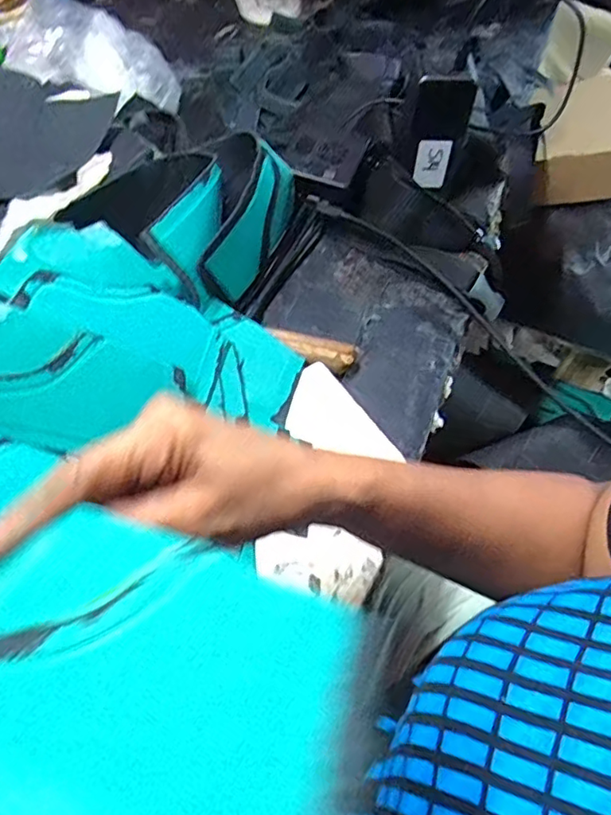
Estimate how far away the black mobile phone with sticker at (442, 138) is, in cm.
54.0
